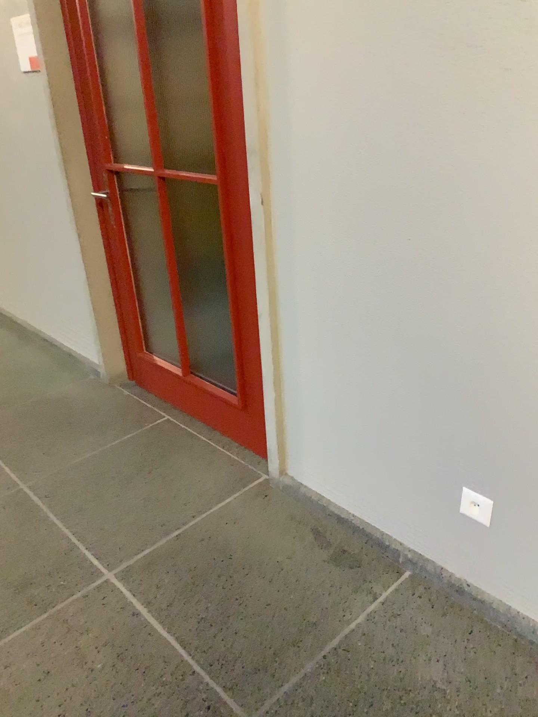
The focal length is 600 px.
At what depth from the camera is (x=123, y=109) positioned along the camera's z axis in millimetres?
2457

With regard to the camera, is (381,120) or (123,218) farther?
(123,218)

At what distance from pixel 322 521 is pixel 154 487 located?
0.68 metres

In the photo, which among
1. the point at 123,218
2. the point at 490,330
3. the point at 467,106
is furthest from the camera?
the point at 123,218

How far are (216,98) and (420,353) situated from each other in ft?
3.35

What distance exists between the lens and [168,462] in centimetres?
246

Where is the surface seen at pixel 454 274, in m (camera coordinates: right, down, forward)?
(0.44, -0.18, 1.42)

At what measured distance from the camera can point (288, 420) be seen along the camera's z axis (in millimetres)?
2092

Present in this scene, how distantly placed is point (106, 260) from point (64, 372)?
804 mm

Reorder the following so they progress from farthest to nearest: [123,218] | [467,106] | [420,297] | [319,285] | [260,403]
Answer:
[123,218] > [260,403] > [319,285] > [420,297] > [467,106]

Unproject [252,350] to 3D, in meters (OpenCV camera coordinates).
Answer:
(-0.06, 0.00, 2.22)

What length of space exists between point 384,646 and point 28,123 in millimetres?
2786

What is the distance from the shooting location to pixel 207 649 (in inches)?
64.4

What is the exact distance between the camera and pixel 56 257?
3.17 m

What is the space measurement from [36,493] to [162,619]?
2.79ft

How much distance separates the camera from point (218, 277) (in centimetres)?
352

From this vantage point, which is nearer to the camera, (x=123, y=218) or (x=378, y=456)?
(x=378, y=456)

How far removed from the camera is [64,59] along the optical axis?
244 centimetres

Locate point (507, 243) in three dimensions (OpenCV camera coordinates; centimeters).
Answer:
(52, -23, 129)

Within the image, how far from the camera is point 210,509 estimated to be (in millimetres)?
2168

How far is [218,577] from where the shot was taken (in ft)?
6.15

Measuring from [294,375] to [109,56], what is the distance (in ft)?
4.85

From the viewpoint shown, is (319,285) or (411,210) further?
(319,285)
